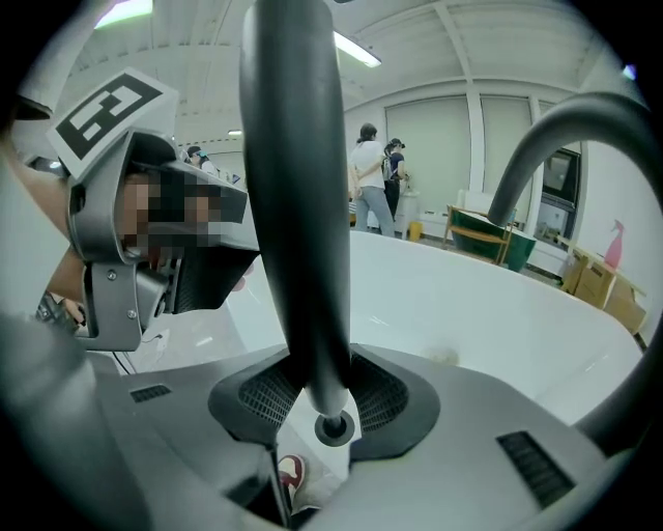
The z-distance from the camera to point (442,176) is 2.051m.
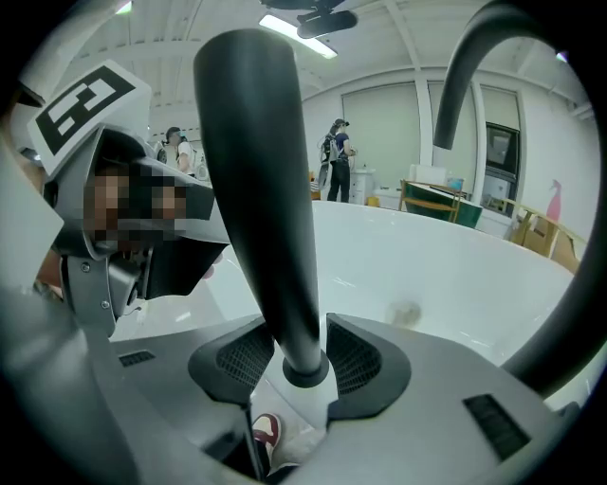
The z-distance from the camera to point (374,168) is 2.478m.
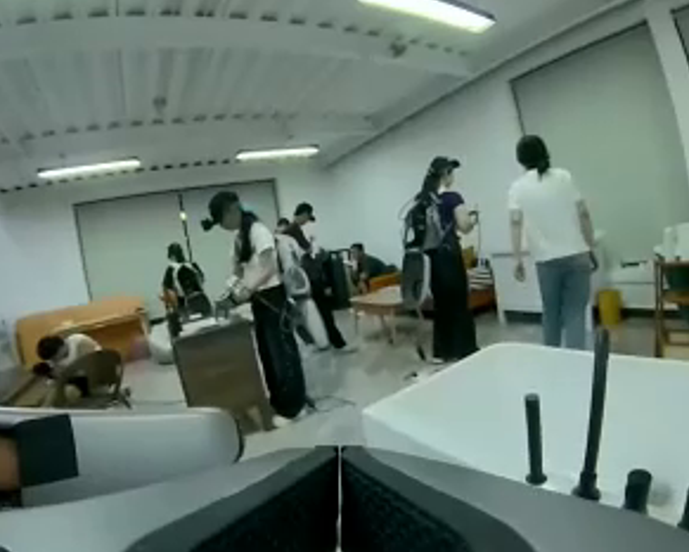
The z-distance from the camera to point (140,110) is 3.120m.
